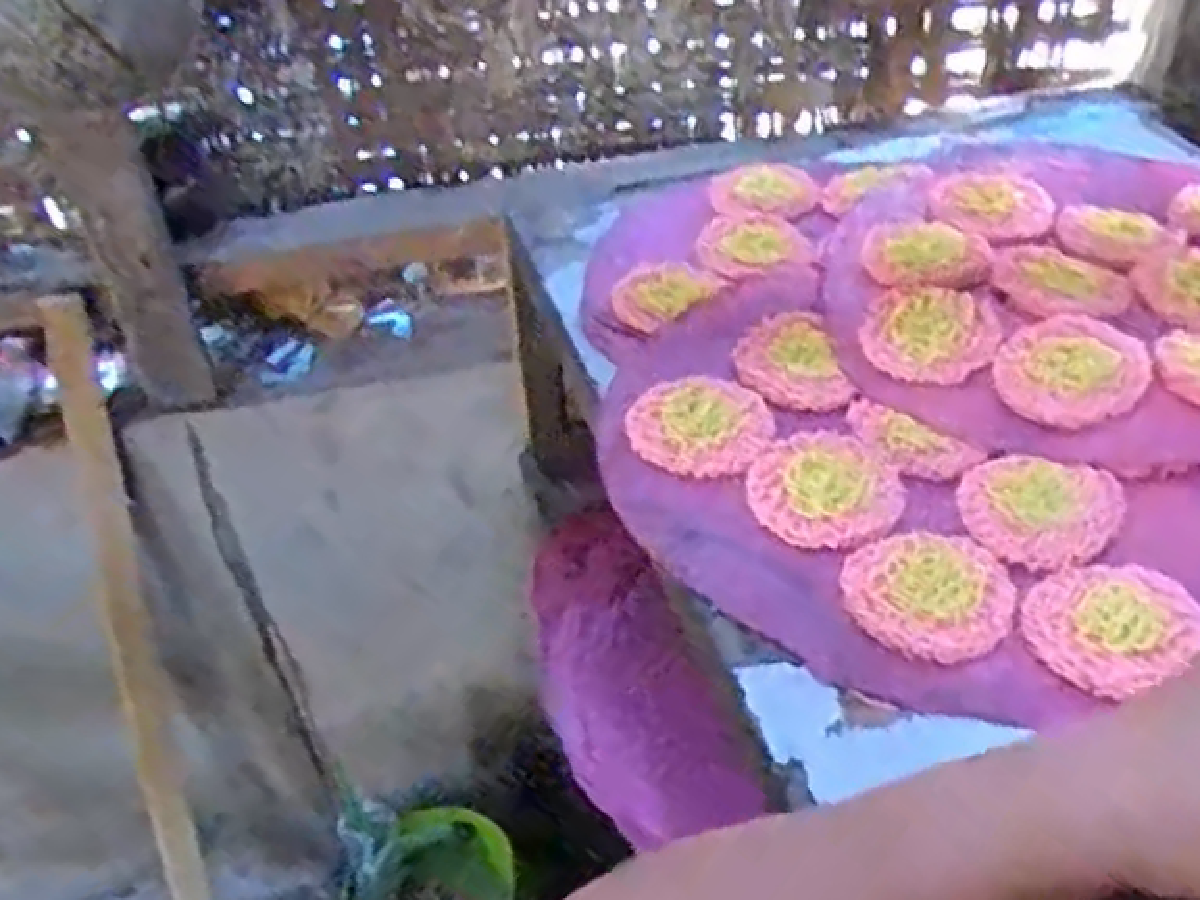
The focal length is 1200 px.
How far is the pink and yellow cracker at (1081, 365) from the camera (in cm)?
67.2
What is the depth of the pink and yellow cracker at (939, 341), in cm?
71.0
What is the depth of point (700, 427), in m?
0.672
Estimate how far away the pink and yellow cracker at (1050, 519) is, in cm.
61.1
